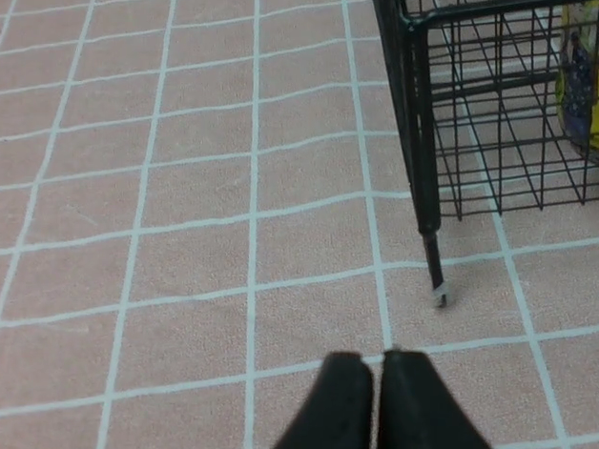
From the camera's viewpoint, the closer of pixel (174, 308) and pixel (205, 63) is pixel (174, 308).
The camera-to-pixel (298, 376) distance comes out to 32.1 cm.
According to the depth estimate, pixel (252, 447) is 30.3 cm from the camera.
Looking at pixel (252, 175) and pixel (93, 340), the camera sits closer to pixel (93, 340).
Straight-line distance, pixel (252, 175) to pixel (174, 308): 8.2 cm.
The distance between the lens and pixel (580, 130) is 33.9 cm.
